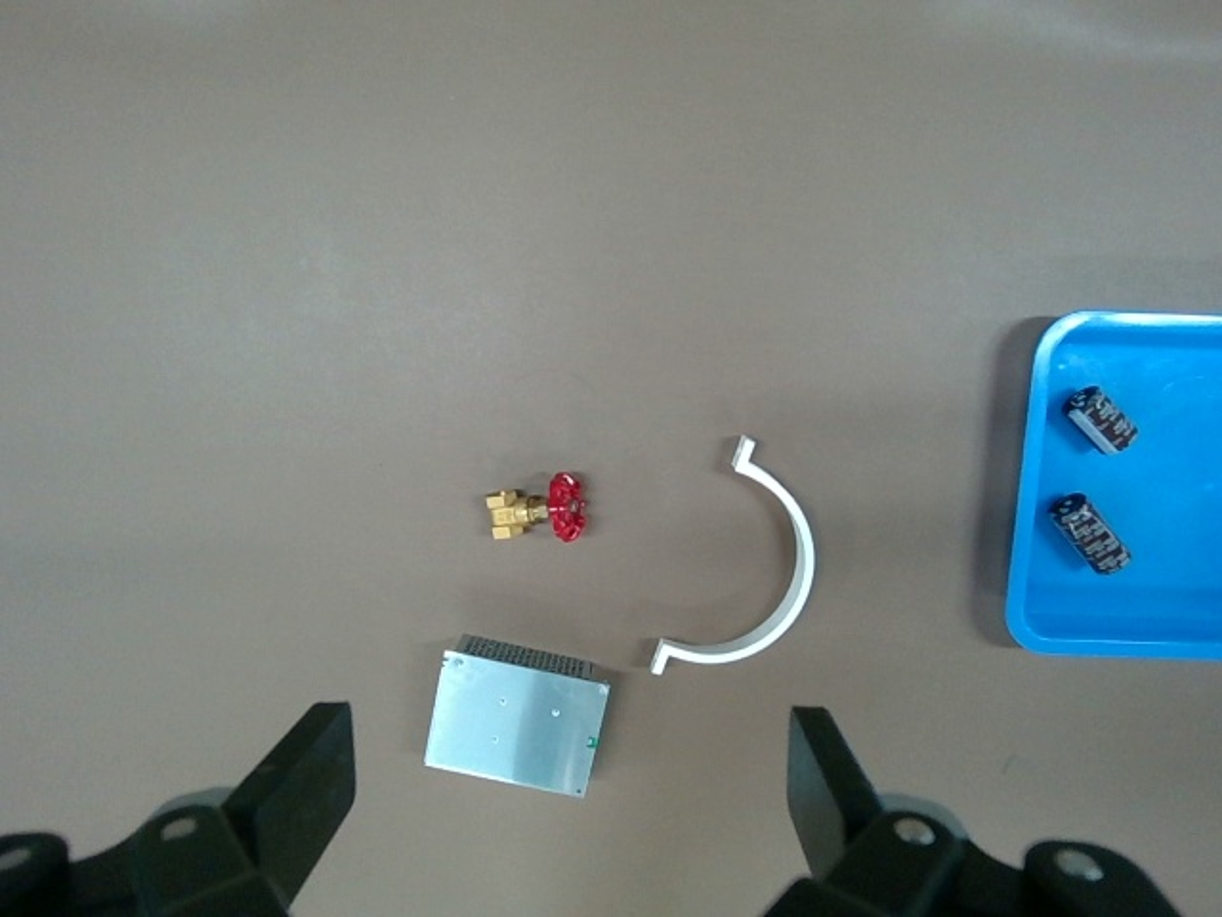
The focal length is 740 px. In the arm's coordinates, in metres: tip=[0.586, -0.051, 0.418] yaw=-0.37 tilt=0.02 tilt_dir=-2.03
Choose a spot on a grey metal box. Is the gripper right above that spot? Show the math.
Grey metal box: pixel (520, 711)
Spot straight below the gripper: (605, 489)
Gap right in the picture ~ -0.068 m
Gap up in the picture ~ -0.169 m
Picture right, in the arm's axes = (cos(yaw), sin(yaw)) = (cos(-0.37), sin(-0.37)) = (0.932, -0.362)
Picture up, in the arm's axes = (-sin(yaw), cos(yaw)) = (0.362, 0.932)
Move = gap right * picture right + gap up * picture up = -0.068 * (0.932, -0.362) + (-0.169) * (0.362, 0.932) = (-0.125, -0.133) m
New position = tip + move = (0.586, -0.051) + (-0.125, -0.133) = (0.461, -0.184) m
Length of the move = sqrt((-0.125)**2 + (-0.133)**2) = 0.183 m
Lined up (within 0.02 m)? 0.183 >= 0.02, so no
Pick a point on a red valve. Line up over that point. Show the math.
Red valve: pixel (566, 507)
Spot straight below the gripper: (605, 489)
Gap right in the picture ~ -0.028 m
Gap up in the picture ~ -0.008 m
Picture right, in the arm's axes = (cos(yaw), sin(yaw)) = (cos(-0.37), sin(-0.37)) = (0.932, -0.362)
Picture up, in the arm's axes = (-sin(yaw), cos(yaw)) = (0.362, 0.932)
Move = gap right * picture right + gap up * picture up = -0.028 * (0.932, -0.362) + (-0.008) * (0.362, 0.932) = (-0.029, 0.003) m
New position = tip + move = (0.586, -0.051) + (-0.029, 0.003) = (0.557, -0.048) m
Length of the move = sqrt((-0.029)**2 + 0.003**2) = 0.029 m
Already lined up (within 0.02 m)? 0.029 >= 0.02, so no
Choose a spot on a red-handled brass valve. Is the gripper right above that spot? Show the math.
Red-handled brass valve: pixel (516, 514)
Spot straight below the gripper: (605, 489)
Gap right in the picture ~ -0.067 m
Gap up in the picture ~ -0.016 m
Picture right, in the arm's axes = (cos(yaw), sin(yaw)) = (cos(-0.37), sin(-0.37)) = (0.932, -0.362)
Picture up, in the arm's axes = (-sin(yaw), cos(yaw)) = (0.362, 0.932)
Move = gap right * picture right + gap up * picture up = -0.067 * (0.932, -0.362) + (-0.016) * (0.362, 0.932) = (-0.068, 0.009) m
New position = tip + move = (0.586, -0.051) + (-0.068, 0.009) = (0.518, -0.042) m
Length of the move = sqrt((-0.068)**2 + 0.009**2) = 0.069 m
Lined up (within 0.02 m)? 0.069 >= 0.02, so no
